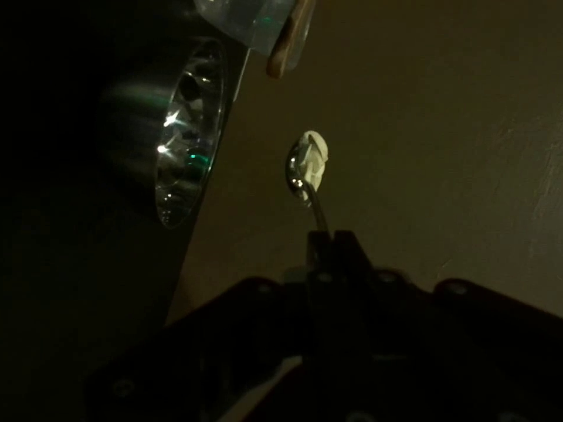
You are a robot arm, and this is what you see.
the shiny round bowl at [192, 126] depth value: 0.294 metres
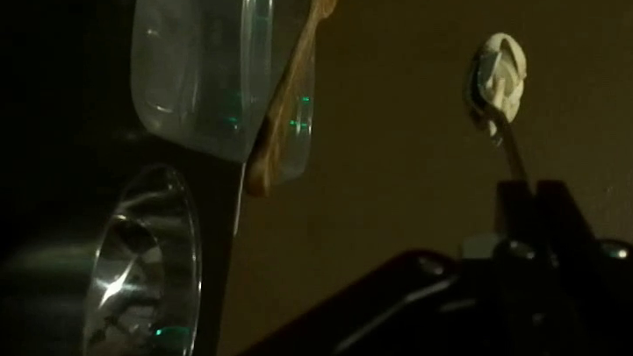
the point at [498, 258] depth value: 0.123 metres
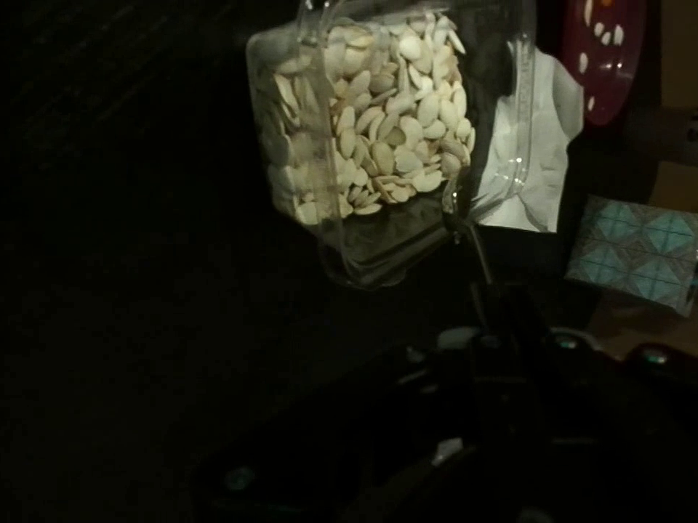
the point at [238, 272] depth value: 0.289 metres
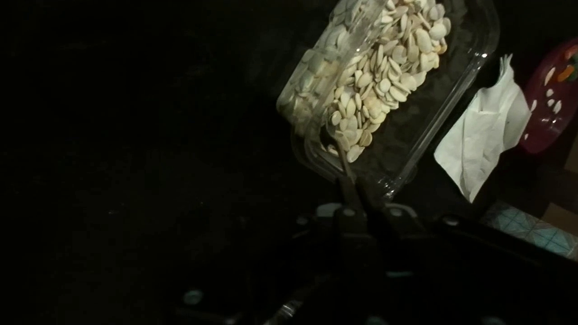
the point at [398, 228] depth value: 0.116 metres
